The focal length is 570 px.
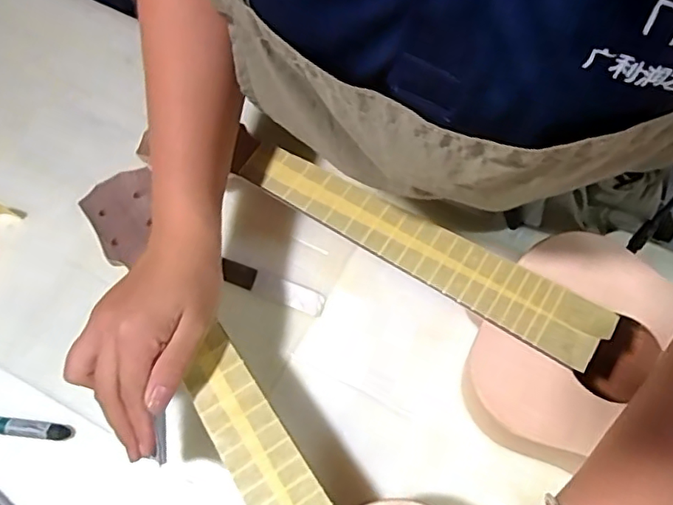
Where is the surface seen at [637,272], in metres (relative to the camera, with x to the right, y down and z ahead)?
(0.198, 0.013, 0.364)

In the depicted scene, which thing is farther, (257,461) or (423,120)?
(257,461)

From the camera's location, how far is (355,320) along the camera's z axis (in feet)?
1.435

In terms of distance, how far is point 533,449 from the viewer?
37.5 cm

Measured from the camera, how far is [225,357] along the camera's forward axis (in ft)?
1.220

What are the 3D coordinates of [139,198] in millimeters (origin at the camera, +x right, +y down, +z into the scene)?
(-157, -42, 469)

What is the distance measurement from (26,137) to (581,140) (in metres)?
0.493

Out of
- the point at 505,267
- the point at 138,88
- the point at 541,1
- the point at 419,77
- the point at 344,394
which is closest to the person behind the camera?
the point at 541,1

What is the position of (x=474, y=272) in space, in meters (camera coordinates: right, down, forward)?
(0.093, 0.014, 0.379)

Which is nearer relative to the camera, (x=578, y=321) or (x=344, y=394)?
(x=578, y=321)

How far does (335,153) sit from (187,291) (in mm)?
126

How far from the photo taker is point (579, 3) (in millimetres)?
167

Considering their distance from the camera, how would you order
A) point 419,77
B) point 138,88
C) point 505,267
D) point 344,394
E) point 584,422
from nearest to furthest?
point 419,77 → point 584,422 → point 505,267 → point 344,394 → point 138,88

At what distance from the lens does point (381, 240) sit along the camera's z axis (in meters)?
0.397

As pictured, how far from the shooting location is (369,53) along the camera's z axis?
0.216 meters

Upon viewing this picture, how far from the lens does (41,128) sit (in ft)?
1.748

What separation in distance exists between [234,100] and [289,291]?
151 millimetres

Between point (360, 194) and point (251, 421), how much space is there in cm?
17.4

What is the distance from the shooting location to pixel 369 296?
1.454ft

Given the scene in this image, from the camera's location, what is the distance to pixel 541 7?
0.173 m

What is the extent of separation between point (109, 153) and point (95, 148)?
1.3 cm

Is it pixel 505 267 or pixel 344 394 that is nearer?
pixel 505 267

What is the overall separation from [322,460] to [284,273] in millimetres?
148
